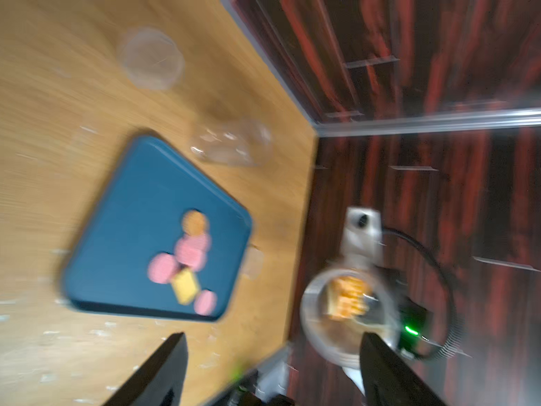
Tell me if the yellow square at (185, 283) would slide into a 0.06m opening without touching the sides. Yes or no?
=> Yes.
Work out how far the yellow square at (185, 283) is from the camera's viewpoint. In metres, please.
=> Around 0.394m.
